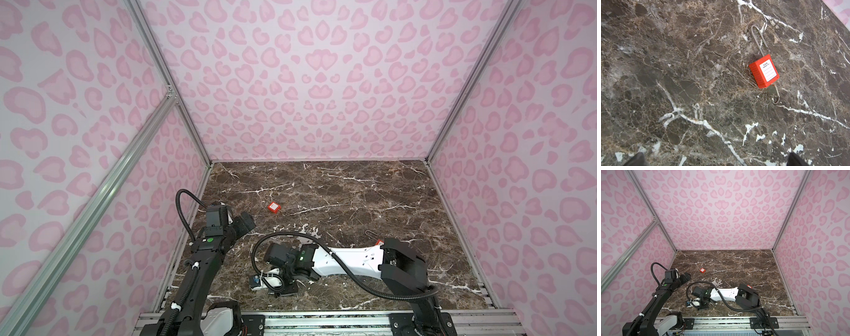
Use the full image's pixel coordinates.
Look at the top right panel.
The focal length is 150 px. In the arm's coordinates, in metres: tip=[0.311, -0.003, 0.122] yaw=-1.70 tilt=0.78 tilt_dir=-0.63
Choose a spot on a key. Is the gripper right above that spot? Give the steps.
Key: pixel (774, 94)
Going straight down, the gripper lands at: (676, 134)
Error right in the picture ≈ 0.183 m
Error up in the picture ≈ 0.056 m
Picture right, in the arm's axes = (cos(yaw), sin(yaw)) = (cos(-1.70), sin(-1.70)) = (-0.129, -0.992)
Picture up, in the arm's axes = (-sin(yaw), cos(yaw)) = (0.992, -0.129)
Move = error right · picture right + error up · picture up = 0.183 · (-0.129, -0.992) + 0.056 · (0.992, -0.129) = (0.032, -0.189) m
Goal = tip + move = (0.311, -0.003) + (0.032, -0.189) = (0.343, -0.192) m
Distance to move = √(0.032² + (-0.189)²) = 0.192 m
Lined up (within 0.02 m)? 0.192 ≥ 0.02, so no
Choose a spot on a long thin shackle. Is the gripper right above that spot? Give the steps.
Long thin shackle: pixel (758, 38)
Going straight down, the gripper lands at: (676, 134)
Error right in the picture ≈ 0.152 m
Error up in the picture ≈ 0.159 m
Picture right, in the arm's axes = (cos(yaw), sin(yaw)) = (cos(-1.70), sin(-1.70)) = (-0.129, -0.992)
Picture up, in the arm's axes = (-sin(yaw), cos(yaw)) = (0.992, -0.129)
Move = error right · picture right + error up · picture up = 0.152 · (-0.129, -0.992) + 0.159 · (0.992, -0.129) = (0.138, -0.171) m
Goal = tip + move = (0.311, -0.003) + (0.138, -0.171) = (0.449, -0.174) m
Distance to move = √(0.138² + (-0.171)²) = 0.220 m
Lined up (within 0.02 m)? 0.220 ≥ 0.02, so no
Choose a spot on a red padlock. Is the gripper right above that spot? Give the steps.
Red padlock: pixel (763, 71)
Going straight down, the gripper lands at: (676, 134)
Error right in the picture ≈ 0.140 m
Error up in the picture ≈ 0.091 m
Picture right, in the arm's axes = (cos(yaw), sin(yaw)) = (cos(-1.70), sin(-1.70)) = (-0.129, -0.992)
Picture up, in the arm's axes = (-sin(yaw), cos(yaw)) = (0.992, -0.129)
Move = error right · picture right + error up · picture up = 0.140 · (-0.129, -0.992) + 0.091 · (0.992, -0.129) = (0.072, -0.151) m
Goal = tip + move = (0.311, -0.003) + (0.072, -0.151) = (0.383, -0.154) m
Distance to move = √(0.072² + (-0.151)²) = 0.167 m
Lined up (within 0.02 m)? 0.167 ≥ 0.02, so no
